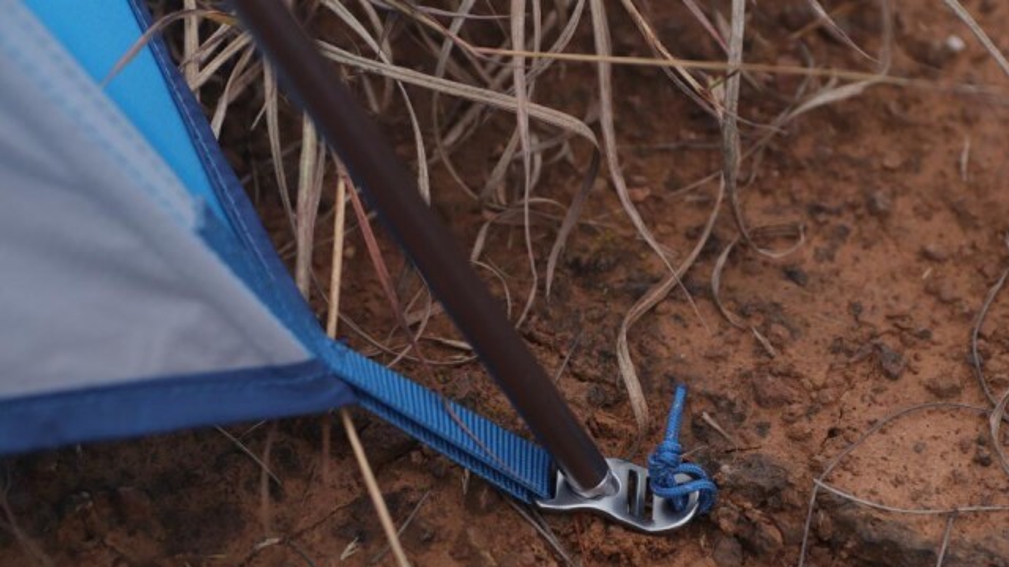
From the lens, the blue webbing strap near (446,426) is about 46 cm away.
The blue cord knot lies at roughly 47 cm from the camera.
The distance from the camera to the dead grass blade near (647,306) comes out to 52 cm.
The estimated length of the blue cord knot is 3 cm.
